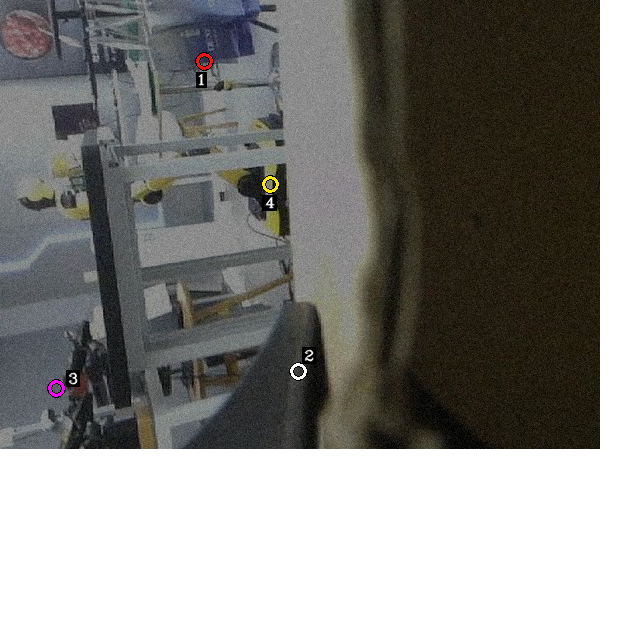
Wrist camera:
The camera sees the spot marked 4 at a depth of 3.78 meters.
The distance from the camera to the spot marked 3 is 4.88 meters.
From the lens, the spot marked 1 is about 2.46 meters away.
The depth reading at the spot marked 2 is 0.09 meters.
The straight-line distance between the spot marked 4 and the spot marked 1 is 1.39 meters.
